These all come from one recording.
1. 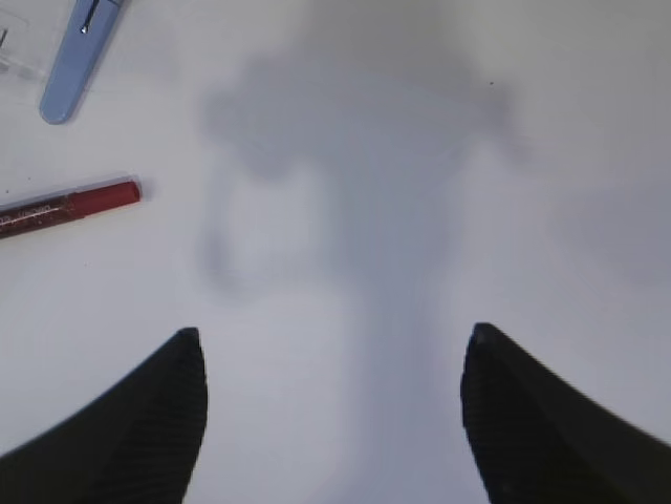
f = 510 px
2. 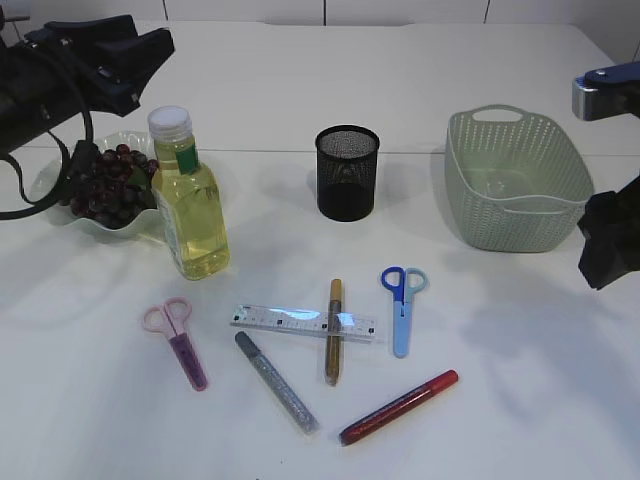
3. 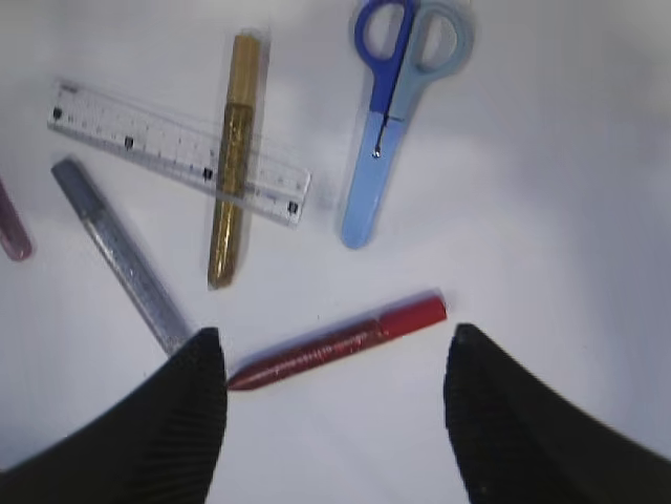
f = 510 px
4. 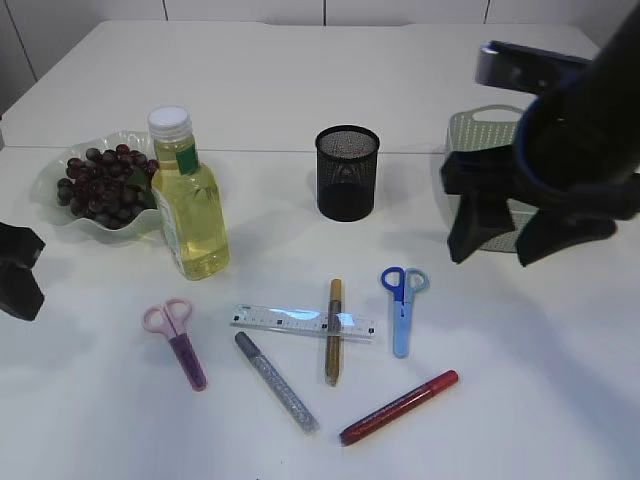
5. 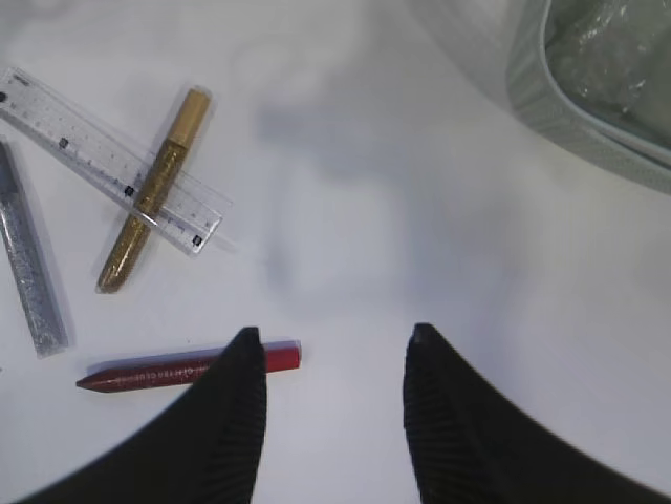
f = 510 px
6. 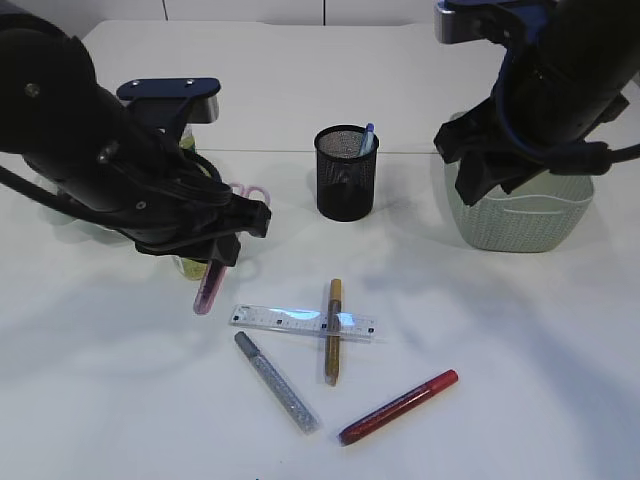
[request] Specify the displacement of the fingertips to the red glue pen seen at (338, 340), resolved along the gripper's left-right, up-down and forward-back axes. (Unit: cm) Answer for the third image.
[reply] Right 0.5 cm; down 9.0 cm; forward 12.2 cm
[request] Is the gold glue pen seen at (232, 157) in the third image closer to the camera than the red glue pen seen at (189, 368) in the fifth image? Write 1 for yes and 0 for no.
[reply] 1
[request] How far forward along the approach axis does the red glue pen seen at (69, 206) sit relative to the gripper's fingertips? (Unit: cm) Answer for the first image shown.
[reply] Around 15.0 cm
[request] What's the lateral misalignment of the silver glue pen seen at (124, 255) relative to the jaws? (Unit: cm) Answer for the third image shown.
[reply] Left 11.3 cm
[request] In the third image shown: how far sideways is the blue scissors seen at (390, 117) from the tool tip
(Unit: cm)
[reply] Right 3.1 cm
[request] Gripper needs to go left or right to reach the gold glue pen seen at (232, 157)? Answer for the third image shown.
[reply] Left
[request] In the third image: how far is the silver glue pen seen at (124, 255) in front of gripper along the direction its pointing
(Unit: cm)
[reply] Around 16.0 cm
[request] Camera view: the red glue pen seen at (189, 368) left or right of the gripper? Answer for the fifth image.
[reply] Left
